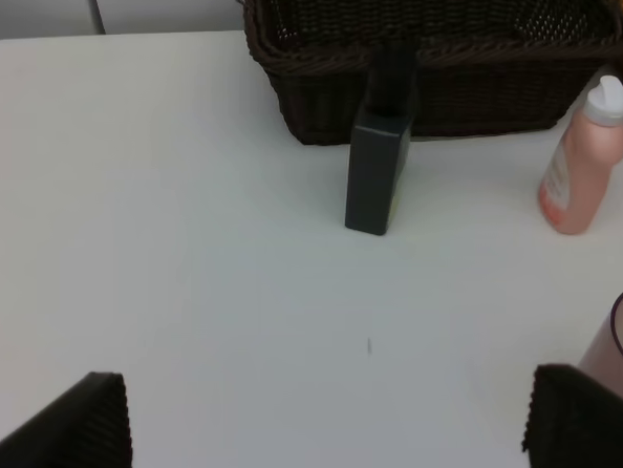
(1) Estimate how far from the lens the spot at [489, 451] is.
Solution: 382 millimeters
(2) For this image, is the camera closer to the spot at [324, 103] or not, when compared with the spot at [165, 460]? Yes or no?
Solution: no
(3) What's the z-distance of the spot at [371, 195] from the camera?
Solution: 451 millimeters
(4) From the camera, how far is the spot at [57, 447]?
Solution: 87 millimeters
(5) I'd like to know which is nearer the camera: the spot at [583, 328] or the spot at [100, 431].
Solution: the spot at [100, 431]
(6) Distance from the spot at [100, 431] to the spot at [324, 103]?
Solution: 424 millimeters
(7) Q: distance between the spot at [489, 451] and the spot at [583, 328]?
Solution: 116 millimeters
